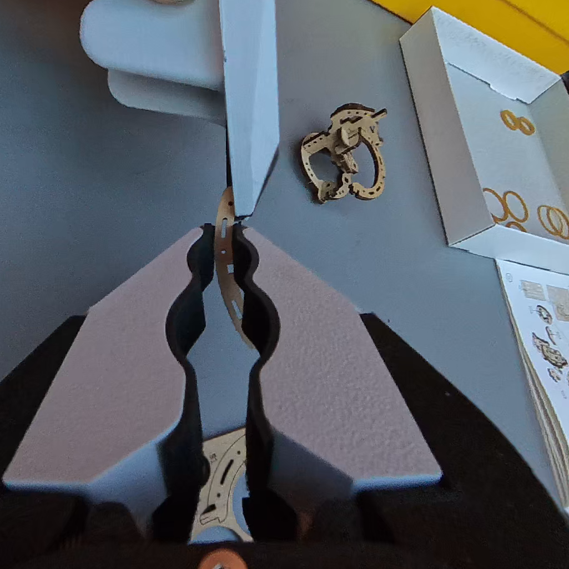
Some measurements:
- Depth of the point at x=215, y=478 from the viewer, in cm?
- Close to 17.1 cm.
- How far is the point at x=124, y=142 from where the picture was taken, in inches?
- It's about 7.8 in away.
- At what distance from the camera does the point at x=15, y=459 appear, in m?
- It's roughly 0.063 m from the lens.
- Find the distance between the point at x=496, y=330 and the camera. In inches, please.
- Somewhere near 12.1 in.
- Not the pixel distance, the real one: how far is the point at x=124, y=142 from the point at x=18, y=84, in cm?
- Just about 5.0 cm.
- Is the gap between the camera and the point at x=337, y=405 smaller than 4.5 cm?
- No
